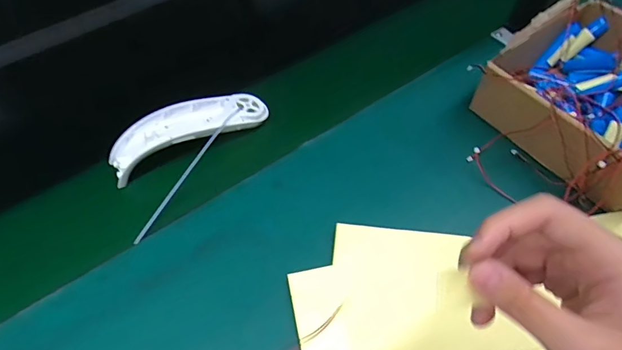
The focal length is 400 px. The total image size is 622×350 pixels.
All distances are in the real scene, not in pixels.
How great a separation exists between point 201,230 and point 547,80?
446 mm

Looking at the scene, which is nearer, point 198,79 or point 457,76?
point 457,76

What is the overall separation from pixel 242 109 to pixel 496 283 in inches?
14.56

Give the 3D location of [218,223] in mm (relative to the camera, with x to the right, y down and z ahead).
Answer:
(-101, 54, 427)

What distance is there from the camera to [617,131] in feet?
1.383

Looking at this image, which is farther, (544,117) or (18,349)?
(544,117)

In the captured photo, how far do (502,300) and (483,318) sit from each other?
2.4cm

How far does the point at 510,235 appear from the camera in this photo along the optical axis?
196 mm

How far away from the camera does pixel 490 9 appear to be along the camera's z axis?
60.6 cm

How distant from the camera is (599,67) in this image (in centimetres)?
50.9

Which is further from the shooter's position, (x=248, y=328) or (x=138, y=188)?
(x=138, y=188)

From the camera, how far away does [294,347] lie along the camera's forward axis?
13.64 inches

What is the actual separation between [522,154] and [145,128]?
440 millimetres

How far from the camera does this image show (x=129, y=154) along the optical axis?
46.2cm

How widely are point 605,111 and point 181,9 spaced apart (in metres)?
1.170

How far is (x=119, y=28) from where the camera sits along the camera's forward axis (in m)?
1.194

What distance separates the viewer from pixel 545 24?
49.9 centimetres

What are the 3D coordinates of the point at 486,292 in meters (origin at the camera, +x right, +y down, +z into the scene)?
(0.089, 0.060, 0.205)

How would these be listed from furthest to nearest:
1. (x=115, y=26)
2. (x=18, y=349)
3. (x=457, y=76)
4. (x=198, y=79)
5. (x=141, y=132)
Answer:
1. (x=198, y=79)
2. (x=115, y=26)
3. (x=457, y=76)
4. (x=141, y=132)
5. (x=18, y=349)

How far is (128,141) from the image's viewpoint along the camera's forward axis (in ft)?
1.519

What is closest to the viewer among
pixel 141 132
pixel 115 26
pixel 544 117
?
pixel 544 117

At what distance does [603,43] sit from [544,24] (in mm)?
91

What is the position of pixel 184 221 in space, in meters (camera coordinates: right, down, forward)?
(-0.139, 0.051, 0.426)
